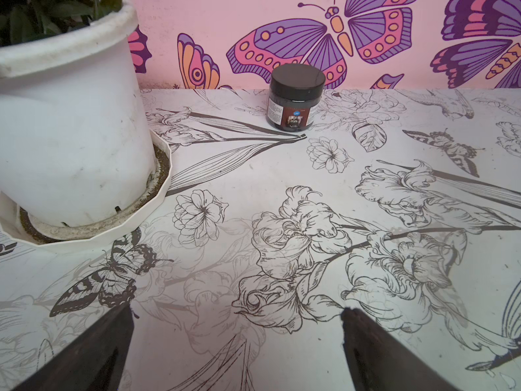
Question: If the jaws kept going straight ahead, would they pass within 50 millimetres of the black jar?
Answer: Nope.

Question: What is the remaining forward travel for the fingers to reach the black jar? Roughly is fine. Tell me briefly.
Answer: Around 232 millimetres forward.

